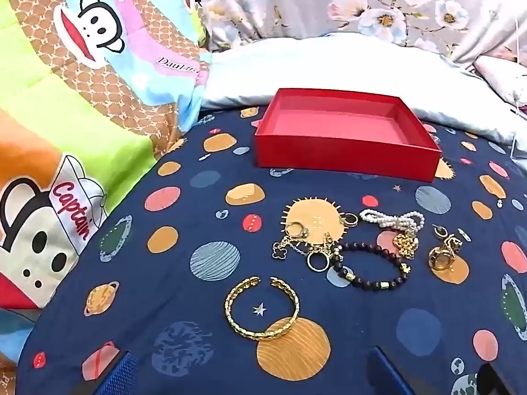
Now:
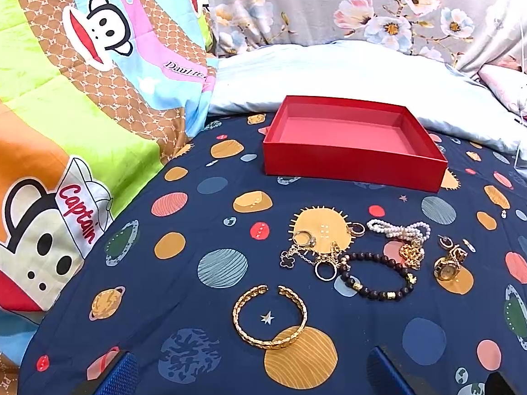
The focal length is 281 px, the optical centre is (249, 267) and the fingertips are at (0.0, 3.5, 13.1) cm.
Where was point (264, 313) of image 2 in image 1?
[256, 305]
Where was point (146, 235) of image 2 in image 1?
[140, 230]
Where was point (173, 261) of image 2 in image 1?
[166, 255]
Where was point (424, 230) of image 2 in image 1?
[418, 219]
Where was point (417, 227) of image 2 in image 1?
[411, 216]
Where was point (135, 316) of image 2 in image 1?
[128, 311]
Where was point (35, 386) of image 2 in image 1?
[32, 383]
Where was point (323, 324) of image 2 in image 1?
[316, 315]
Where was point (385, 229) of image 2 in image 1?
[378, 219]
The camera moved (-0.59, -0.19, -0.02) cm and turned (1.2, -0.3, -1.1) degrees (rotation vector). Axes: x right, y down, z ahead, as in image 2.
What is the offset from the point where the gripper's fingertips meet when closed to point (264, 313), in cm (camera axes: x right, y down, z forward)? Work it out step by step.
Match in image 1: (256, 305)
Lens distortion: small
Corrected for the turn = (256, 305) rotated by (-1.2, 0.3, 1.1) degrees = (257, 311)
Parallax in x = 257 - 264 = -7 px, too small to triangulate
Depth by eye ≈ 22.9 cm
Right of the camera = (x - centre x) × depth / focal length = (264 - 249) × 22.9 / 281 = 1.2 cm
Down from the camera = (y - centre y) × depth / focal length = (313 - 267) × 22.9 / 281 = 3.7 cm
Offset = (right, down, depth) - fingertips = (1.2, 3.7, 22.9) - (0.0, 3.5, 13.1) = (1.2, 0.2, 9.8) cm
Between the fingers? no
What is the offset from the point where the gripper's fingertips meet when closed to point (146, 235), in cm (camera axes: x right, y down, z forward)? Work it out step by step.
Match in image 1: (140, 230)
Lens distortion: small
Corrected for the turn = (140, 230) rotated by (-1.2, 0.3, 1.1) degrees = (143, 234)
Parallax in x = 143 - 146 = -3 px, too small to triangulate
Depth by eye ≈ 30.8 cm
Right of the camera ≈ -11.9 cm
Down from the camera ≈ -3.7 cm
Offset = (right, down, depth) - fingertips = (-11.9, -3.7, 30.8) - (0.0, 3.5, 13.1) = (-11.9, -7.2, 17.7) cm
Between the fingers? no
